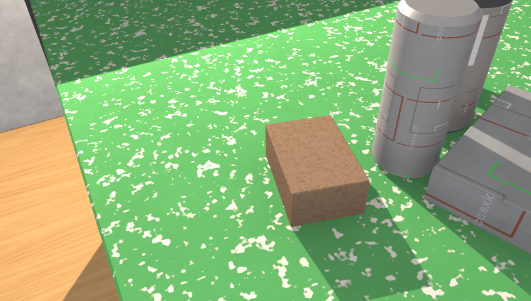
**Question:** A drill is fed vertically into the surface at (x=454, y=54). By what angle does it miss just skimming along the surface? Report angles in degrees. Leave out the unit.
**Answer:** 0

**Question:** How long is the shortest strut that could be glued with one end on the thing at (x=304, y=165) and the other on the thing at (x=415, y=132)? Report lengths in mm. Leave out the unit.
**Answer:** 29

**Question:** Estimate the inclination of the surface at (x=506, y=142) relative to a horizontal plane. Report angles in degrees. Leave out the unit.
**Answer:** 0

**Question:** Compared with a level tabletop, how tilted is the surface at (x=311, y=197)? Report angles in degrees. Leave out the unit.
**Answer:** 90

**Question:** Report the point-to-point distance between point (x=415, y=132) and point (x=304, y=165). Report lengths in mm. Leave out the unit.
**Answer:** 84

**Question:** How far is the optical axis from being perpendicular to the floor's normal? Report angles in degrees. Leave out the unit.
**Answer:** 40

